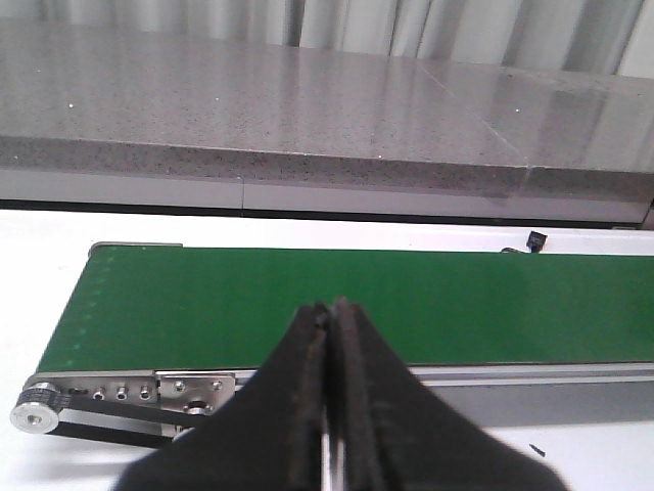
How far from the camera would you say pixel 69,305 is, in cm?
38.5
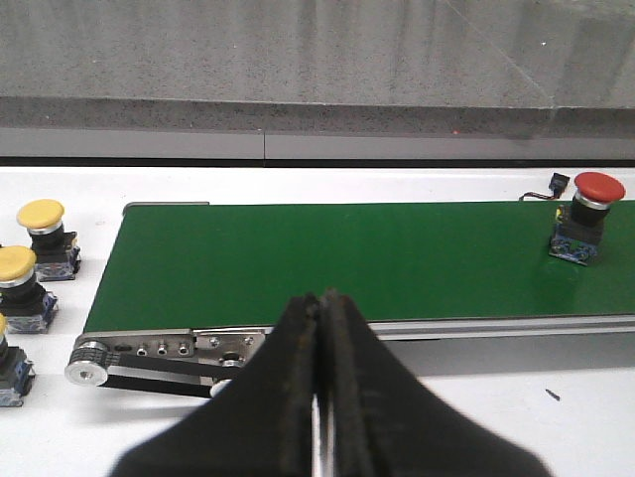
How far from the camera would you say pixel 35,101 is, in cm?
56.7
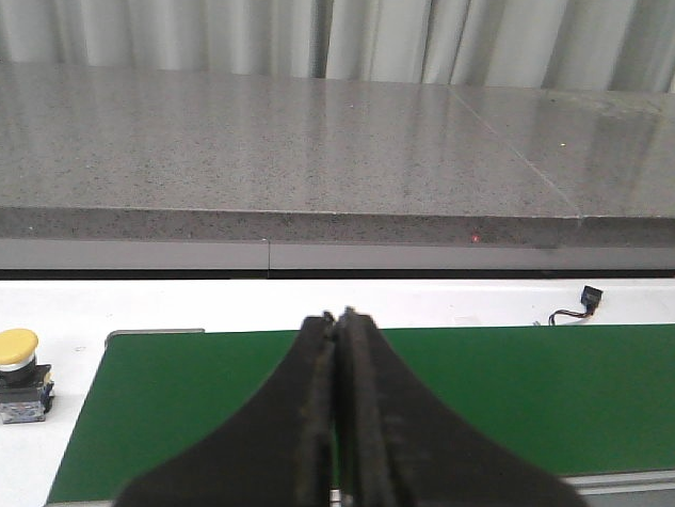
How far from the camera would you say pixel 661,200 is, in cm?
68.4
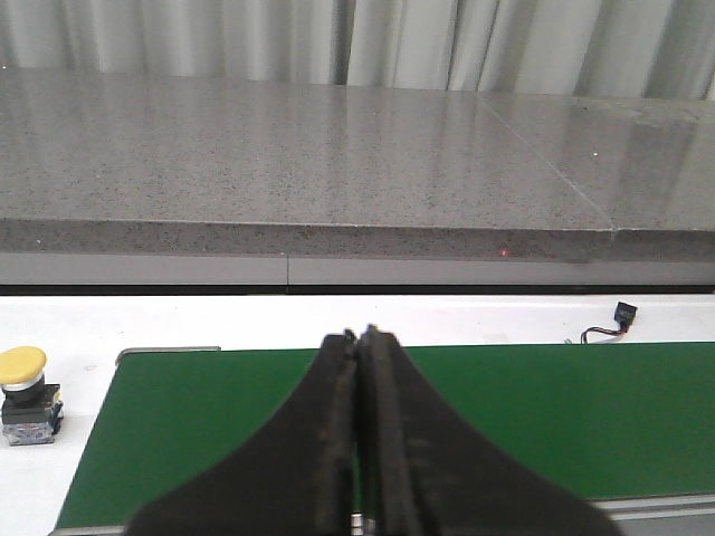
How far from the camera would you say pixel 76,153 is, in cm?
71.7
